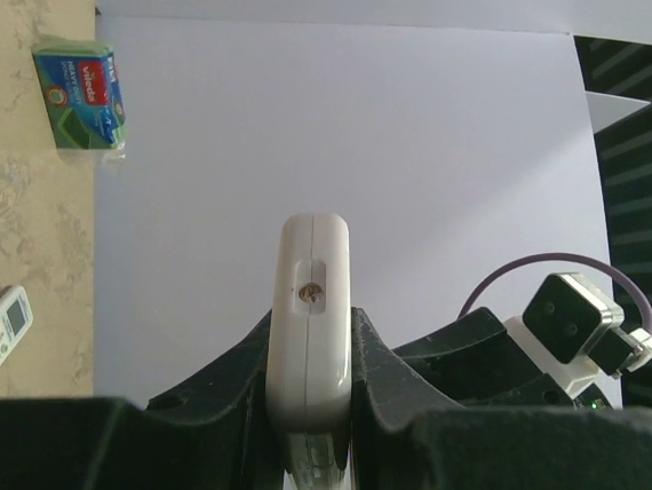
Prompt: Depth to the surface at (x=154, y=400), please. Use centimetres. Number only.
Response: 7.7

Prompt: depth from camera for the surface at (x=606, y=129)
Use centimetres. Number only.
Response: 227.7

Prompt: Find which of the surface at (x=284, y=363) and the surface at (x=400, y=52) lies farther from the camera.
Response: surface at (x=400, y=52)

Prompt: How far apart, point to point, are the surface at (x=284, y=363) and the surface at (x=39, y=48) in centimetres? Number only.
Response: 61.1

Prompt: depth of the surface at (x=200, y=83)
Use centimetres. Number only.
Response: 80.1

